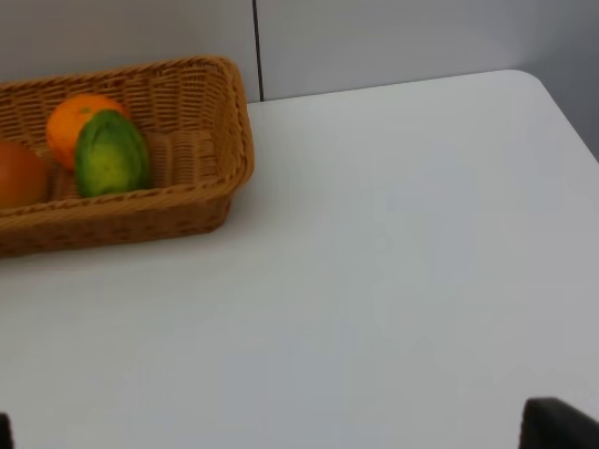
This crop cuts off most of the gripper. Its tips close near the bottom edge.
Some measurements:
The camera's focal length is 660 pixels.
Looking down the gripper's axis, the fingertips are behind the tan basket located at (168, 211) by 396 mm.
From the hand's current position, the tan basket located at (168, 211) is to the left.
